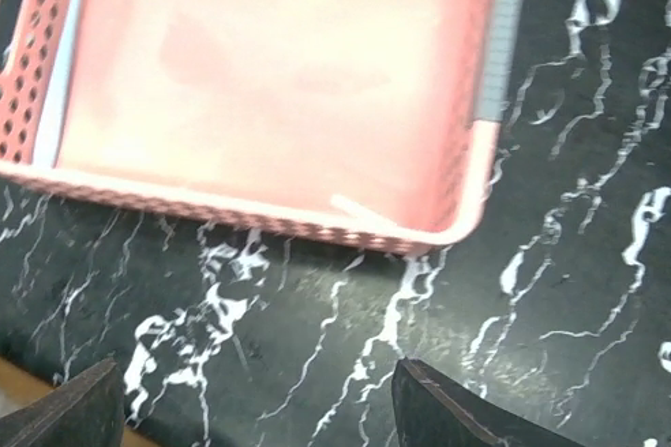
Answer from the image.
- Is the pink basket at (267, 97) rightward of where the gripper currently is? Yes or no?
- Yes.
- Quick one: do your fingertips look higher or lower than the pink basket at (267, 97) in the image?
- Lower.
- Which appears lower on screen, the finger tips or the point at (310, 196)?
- The finger tips.
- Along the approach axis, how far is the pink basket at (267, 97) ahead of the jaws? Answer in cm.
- 26.6 cm.
